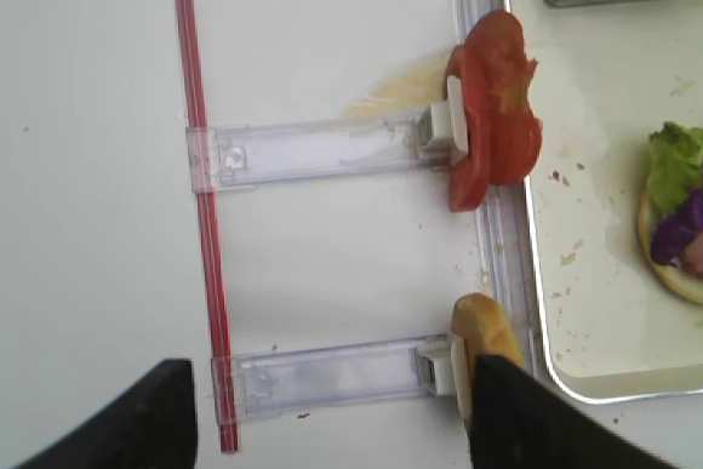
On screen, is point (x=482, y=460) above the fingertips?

no

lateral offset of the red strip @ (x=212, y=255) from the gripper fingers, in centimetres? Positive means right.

-6.9

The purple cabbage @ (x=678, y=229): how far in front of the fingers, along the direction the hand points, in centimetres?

20.7

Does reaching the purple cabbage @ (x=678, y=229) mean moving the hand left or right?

right

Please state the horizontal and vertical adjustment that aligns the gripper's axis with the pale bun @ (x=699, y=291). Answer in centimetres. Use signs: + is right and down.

(21.2, 6.9)

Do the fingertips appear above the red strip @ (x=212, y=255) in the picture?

no

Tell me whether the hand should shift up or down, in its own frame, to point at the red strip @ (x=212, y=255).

down

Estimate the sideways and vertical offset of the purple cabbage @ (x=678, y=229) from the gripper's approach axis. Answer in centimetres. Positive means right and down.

(19.1, 3.2)

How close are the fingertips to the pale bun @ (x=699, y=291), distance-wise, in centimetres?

30.4

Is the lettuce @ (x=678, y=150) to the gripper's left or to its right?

right

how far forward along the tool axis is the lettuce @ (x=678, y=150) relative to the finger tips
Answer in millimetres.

204

